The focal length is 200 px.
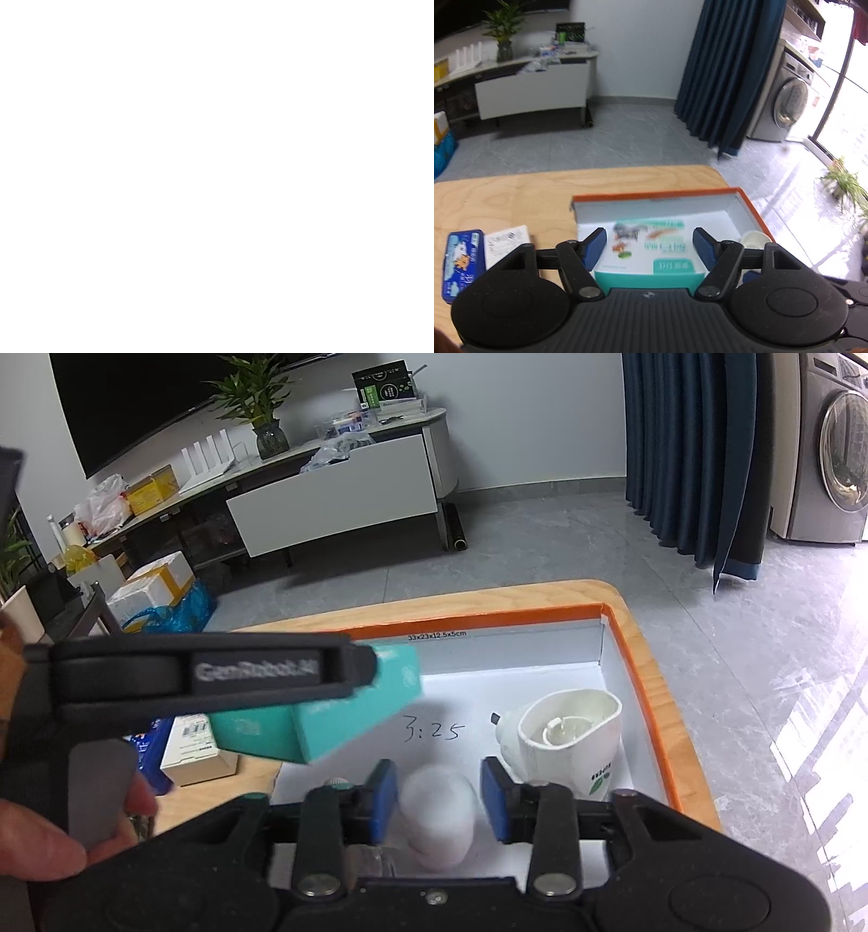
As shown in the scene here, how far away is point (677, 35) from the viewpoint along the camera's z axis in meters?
1.197

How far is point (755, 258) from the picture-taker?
0.089m

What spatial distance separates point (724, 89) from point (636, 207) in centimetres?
110.3

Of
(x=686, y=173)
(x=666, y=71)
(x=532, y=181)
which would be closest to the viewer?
(x=532, y=181)

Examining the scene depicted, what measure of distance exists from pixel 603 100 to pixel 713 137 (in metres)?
0.889

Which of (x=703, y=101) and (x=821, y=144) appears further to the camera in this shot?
(x=821, y=144)

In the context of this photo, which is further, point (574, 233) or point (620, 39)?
point (620, 39)

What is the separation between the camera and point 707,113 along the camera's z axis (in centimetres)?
121.6

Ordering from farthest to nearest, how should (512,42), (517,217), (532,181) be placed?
1. (512,42)
2. (532,181)
3. (517,217)

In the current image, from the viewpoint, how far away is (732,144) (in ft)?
3.682

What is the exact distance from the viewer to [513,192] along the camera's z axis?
0.255m

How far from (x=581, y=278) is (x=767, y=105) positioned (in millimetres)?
1706

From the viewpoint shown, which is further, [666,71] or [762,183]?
[666,71]

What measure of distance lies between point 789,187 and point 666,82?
4.091 ft

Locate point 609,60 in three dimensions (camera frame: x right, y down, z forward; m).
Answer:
(-0.297, -0.902, 1.235)

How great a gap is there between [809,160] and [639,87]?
1.849 m

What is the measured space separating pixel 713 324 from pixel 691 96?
4.794 feet

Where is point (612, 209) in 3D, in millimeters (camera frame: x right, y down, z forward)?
(-45, 28, 237)

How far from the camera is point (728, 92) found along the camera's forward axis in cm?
99.9

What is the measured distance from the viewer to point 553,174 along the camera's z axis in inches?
11.76

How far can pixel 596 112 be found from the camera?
1.344 meters

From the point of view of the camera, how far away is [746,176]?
1110mm

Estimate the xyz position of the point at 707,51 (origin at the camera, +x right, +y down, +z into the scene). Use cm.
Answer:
(37.3, -87.4, 106.2)
